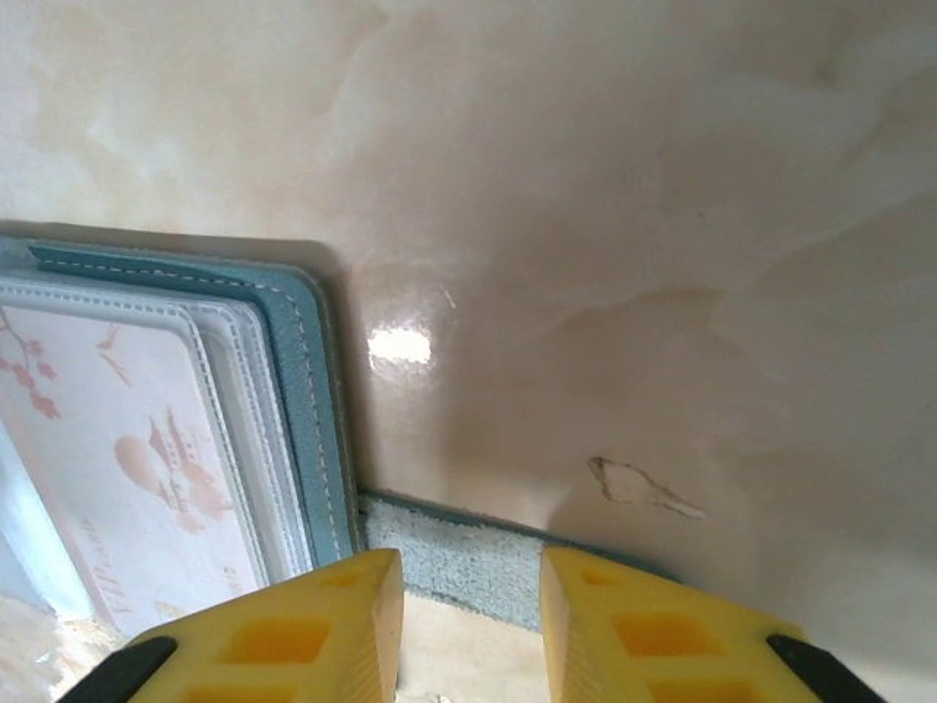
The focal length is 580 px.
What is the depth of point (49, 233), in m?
0.099
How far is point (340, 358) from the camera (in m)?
0.089
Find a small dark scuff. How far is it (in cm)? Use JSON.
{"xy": [644, 491], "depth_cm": 8.1}
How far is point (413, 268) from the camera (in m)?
0.077
